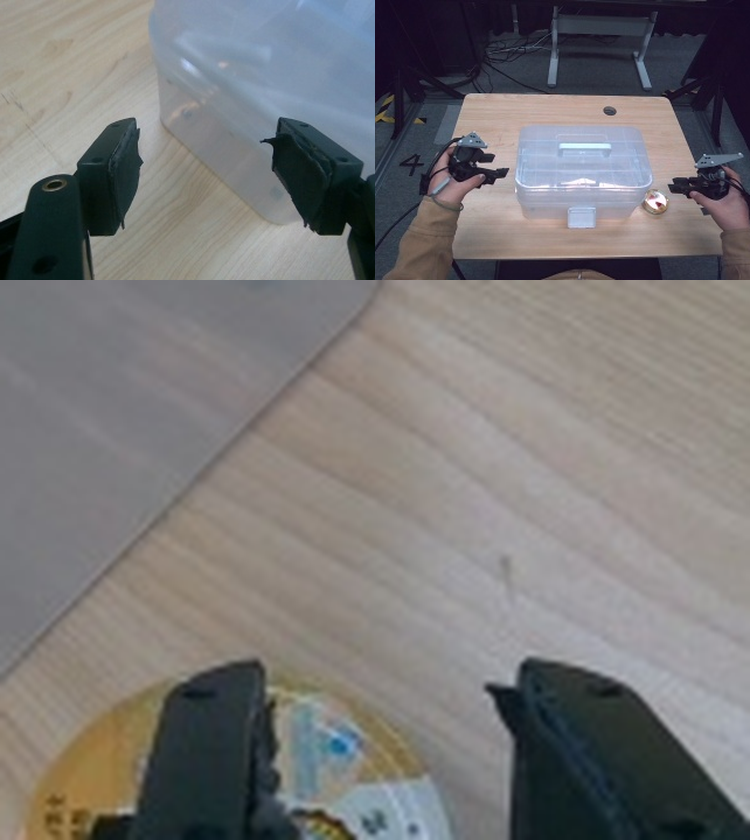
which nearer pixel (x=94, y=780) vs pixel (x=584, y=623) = Pixel (x=94, y=780).
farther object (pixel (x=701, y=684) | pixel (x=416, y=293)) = Pixel (x=416, y=293).
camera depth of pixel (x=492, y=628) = 20.8 cm.
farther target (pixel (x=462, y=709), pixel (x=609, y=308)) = Pixel (x=609, y=308).
